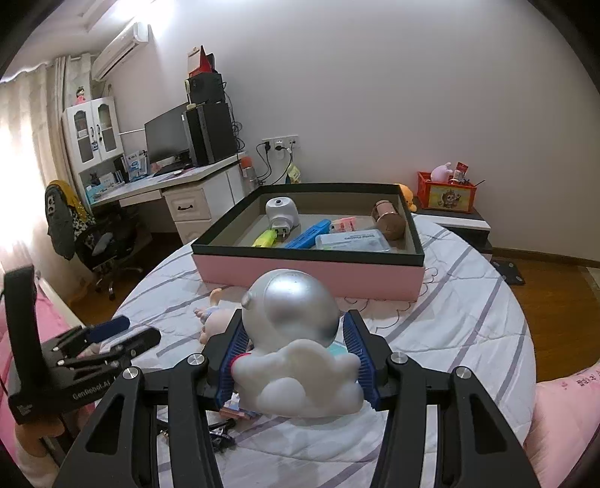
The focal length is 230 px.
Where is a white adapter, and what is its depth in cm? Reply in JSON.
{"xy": [281, 214], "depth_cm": 36.4}
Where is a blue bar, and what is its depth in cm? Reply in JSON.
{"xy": [308, 234], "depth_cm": 34.5}
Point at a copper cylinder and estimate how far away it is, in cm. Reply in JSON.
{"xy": [390, 223], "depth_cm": 31.2}
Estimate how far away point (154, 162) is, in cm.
148.3
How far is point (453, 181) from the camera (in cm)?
102.9
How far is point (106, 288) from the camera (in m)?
1.543
